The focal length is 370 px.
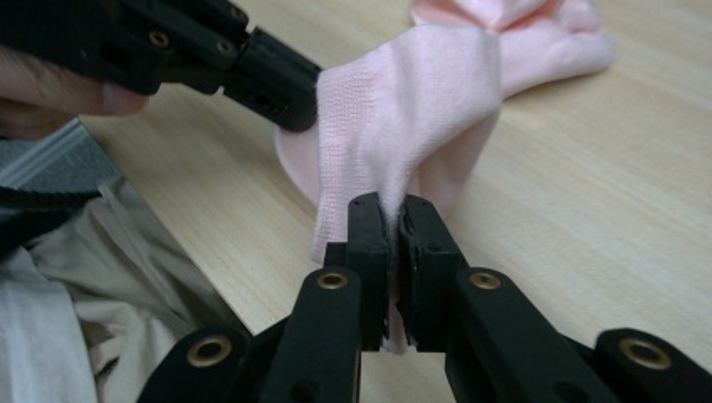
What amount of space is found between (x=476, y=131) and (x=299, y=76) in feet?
0.25

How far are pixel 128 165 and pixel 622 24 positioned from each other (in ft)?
0.84

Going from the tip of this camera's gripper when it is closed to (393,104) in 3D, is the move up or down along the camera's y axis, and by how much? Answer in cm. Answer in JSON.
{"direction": "up", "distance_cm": 3.1}

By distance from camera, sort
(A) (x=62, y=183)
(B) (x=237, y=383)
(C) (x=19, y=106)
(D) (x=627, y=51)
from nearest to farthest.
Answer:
1. (B) (x=237, y=383)
2. (C) (x=19, y=106)
3. (D) (x=627, y=51)
4. (A) (x=62, y=183)

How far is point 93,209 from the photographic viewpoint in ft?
0.78

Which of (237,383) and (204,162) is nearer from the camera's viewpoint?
(237,383)

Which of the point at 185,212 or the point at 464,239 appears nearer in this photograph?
the point at 464,239

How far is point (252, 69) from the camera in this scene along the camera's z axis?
0.13m

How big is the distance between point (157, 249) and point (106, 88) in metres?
0.14

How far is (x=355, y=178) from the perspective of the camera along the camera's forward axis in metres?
0.10

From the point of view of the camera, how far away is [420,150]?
8.6cm

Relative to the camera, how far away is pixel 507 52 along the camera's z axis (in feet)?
0.52

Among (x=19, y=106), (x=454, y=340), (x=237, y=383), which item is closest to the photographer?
(x=237, y=383)

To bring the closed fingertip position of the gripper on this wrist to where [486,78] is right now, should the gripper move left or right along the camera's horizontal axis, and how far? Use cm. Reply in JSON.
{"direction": "right", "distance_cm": 2.2}

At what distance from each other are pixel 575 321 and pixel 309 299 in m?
0.10

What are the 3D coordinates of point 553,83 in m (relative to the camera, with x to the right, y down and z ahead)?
(0.091, -0.054, 0.166)

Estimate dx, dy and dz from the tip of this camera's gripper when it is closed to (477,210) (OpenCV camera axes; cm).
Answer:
(4.0, -0.3, 3.4)

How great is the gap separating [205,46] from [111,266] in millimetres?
170

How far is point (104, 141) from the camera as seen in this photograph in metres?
0.20

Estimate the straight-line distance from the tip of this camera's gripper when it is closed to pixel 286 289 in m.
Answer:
0.06

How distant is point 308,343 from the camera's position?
53 millimetres

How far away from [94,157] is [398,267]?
3.356ft

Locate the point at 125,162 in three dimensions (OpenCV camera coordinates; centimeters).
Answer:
(-12.0, -2.0, 18.9)

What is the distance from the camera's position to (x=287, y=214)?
6.29 inches

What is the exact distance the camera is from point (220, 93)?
19.9 cm

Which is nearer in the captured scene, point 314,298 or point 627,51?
point 314,298

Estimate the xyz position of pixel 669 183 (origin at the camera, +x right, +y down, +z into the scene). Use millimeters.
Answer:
(120, -7, 138)
